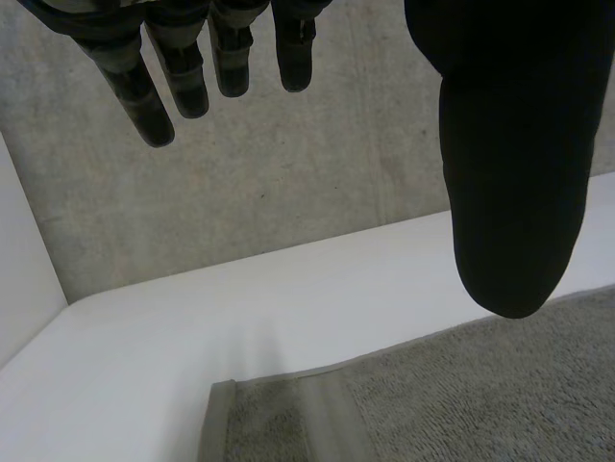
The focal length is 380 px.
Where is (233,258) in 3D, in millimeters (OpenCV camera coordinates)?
(-131, 43, 667)

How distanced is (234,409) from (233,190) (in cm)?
39.0

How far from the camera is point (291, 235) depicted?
2.223 feet

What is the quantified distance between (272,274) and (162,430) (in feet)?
0.97

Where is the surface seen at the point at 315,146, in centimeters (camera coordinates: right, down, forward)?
(1.2, -15.1, 65.0)

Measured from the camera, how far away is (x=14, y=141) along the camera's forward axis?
56.7cm

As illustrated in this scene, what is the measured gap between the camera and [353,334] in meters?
0.41

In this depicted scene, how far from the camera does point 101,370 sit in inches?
16.45

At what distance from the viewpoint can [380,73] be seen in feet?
2.10

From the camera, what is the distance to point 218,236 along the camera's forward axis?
0.66m

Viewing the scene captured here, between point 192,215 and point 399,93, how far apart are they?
413 millimetres

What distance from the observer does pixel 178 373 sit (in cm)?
39.7

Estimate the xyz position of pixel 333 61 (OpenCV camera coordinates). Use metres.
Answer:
(0.042, -0.287, 0.623)

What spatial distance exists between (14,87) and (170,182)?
9.99 inches

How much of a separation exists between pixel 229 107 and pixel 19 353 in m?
0.45

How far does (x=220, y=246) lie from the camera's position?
0.66 m

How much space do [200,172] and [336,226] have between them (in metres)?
0.26

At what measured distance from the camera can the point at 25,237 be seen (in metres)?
0.56

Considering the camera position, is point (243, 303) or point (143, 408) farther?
point (243, 303)

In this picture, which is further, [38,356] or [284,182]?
[284,182]

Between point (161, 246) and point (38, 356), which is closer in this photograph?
point (38, 356)
